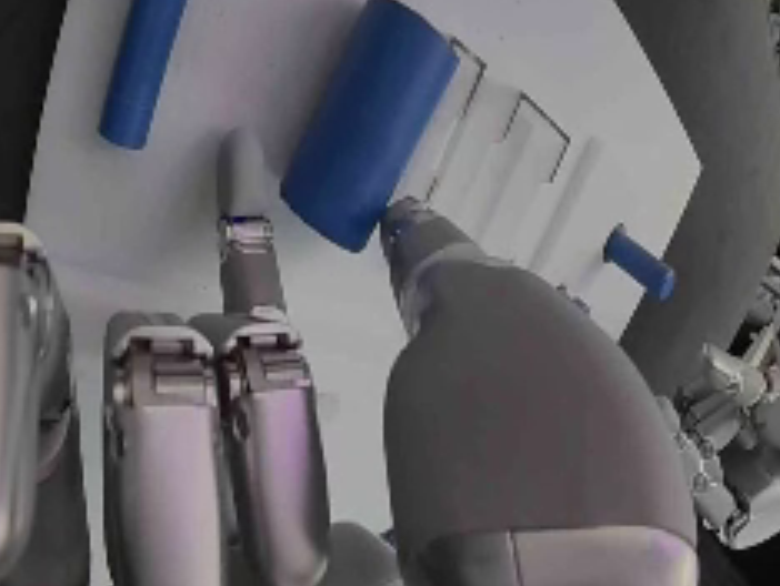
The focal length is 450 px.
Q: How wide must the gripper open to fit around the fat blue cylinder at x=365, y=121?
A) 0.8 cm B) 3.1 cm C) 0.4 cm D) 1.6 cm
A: B)
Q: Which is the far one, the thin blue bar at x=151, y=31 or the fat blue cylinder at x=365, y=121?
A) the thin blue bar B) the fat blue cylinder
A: B)
